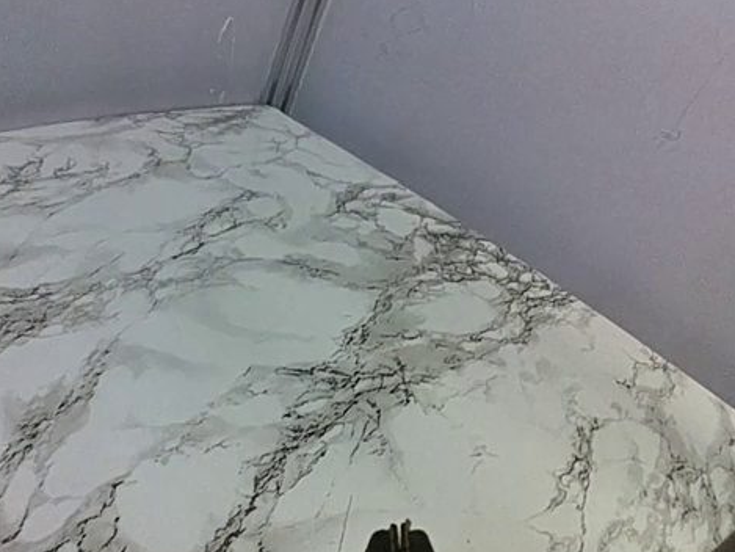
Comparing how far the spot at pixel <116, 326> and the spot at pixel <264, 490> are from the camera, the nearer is the spot at pixel <264, 490>.
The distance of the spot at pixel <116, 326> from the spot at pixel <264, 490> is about 0.117 metres.
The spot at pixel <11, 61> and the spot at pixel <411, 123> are 0.424 metres apart.
